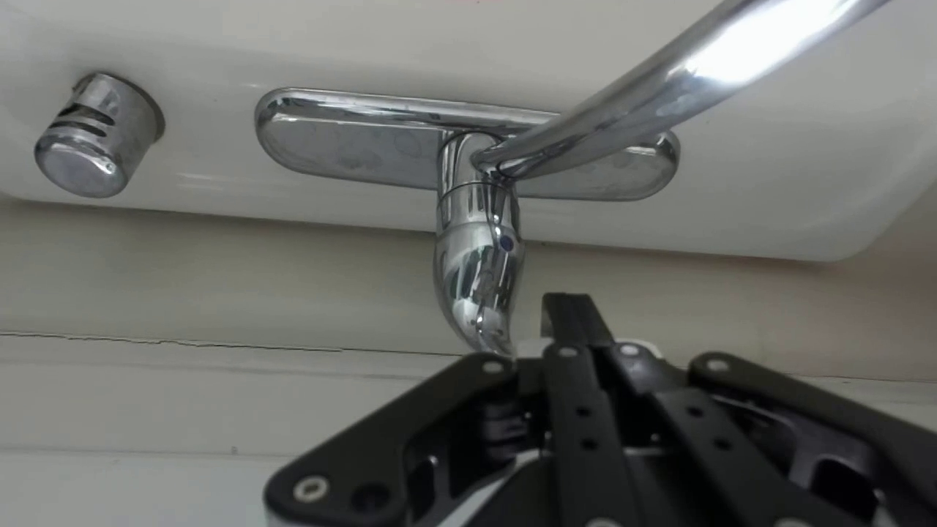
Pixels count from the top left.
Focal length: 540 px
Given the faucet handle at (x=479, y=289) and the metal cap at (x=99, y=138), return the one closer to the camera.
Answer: The closer one is the faucet handle.
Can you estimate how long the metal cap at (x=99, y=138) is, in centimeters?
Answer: 6.9 cm or so.
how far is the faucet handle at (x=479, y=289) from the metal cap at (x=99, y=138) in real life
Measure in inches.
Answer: Just about 8.4 in.
